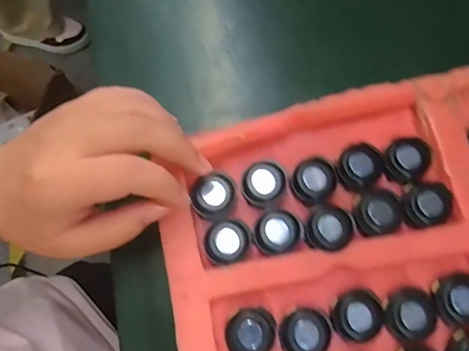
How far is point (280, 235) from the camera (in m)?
0.251
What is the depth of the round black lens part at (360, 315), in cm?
23.9
